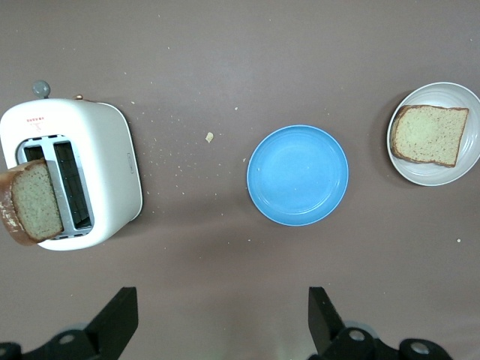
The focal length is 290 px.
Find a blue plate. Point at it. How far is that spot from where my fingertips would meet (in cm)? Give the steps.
Where the fingertips would meet: pixel (224, 293), depth ≈ 16.4 cm
Blue plate: pixel (297, 172), depth ≈ 57.9 cm
Forward = object depth - fingertip depth = 57.9 - 16.4 = 41.5 cm
Right of the fingertips ≈ 12.0 cm
Down from the fingertips ≈ -8.3 cm
Total distance = sqrt(forward^2 + right^2 + down^2) = sqrt(41.5^2 + 12.0^2 + (-8.3)^2) = 44.0 cm
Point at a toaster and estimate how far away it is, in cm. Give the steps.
Position in the image: (82, 138)
Opposite edges: (55, 98), (92, 245)
Size in pixels = sqrt((92 - 55)^2 + (245 - 98)^2) = 152 px
True size ≈ 21.5 cm
Depth = focal length * true size / size in pixels = 290 * 21.5 / 152 = 41.0 cm
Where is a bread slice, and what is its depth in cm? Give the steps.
Position in the image: (427, 131)
Opposite edges: (392, 128), (460, 138)
Size in pixels = sqrt((460 - 392)^2 + (138 - 128)^2) = 69 px
True size ≈ 13.3 cm
Depth = focal length * true size / size in pixels = 290 * 13.3 / 69 = 55.9 cm
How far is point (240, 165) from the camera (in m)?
0.58
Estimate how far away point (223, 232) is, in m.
0.60
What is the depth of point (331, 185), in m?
0.58
